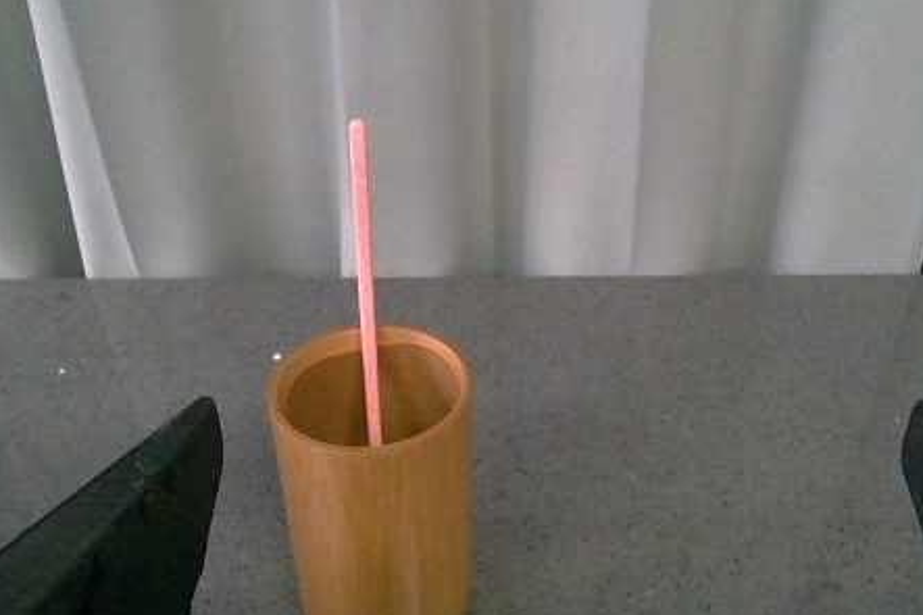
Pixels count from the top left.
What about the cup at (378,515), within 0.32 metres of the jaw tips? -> yes
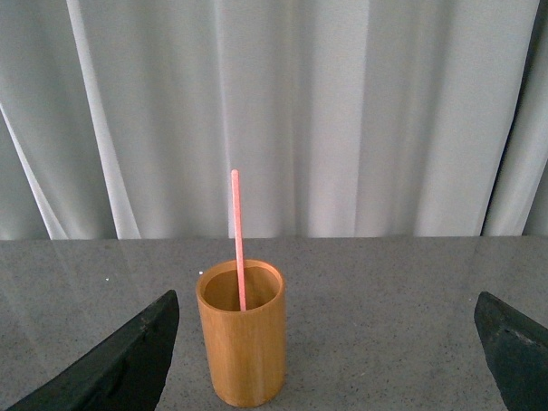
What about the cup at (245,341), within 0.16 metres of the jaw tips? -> no
